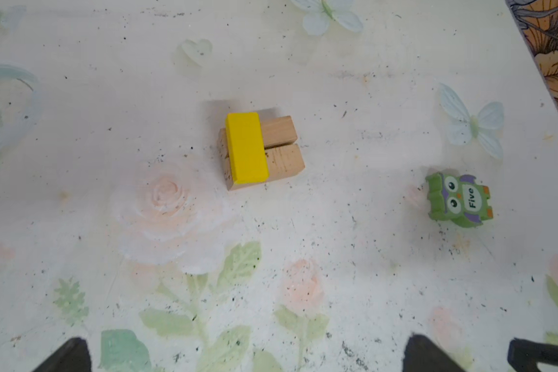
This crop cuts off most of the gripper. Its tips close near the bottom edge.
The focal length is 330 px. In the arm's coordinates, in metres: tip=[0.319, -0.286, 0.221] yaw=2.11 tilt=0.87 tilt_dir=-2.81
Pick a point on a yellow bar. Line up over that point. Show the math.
Yellow bar: at (246, 147)
Spot straight below the gripper: (189, 327)
Gap right in the picture ≈ 0.040 m
Gap up in the picture ≈ 0.141 m
Picture right, in the arm's axes = (cos(yaw), sin(yaw)) = (cos(2.11), sin(2.11)) = (-0.513, 0.858)
Picture up, in the arm's axes = (-sin(yaw), cos(yaw)) = (-0.858, -0.513)
Move = gap right × picture right + gap up × picture up = 0.040 × (-0.513, 0.858) + 0.141 × (-0.858, -0.513) = (-0.141, -0.038) m
New position = tip + move = (0.319, -0.286) + (-0.141, -0.038) = (0.178, -0.324) m
Distance to move = √((-0.141)² + (-0.038)²) = 0.146 m
Lined up already (within 0.02 m)? 0.146 ≥ 0.02, so no
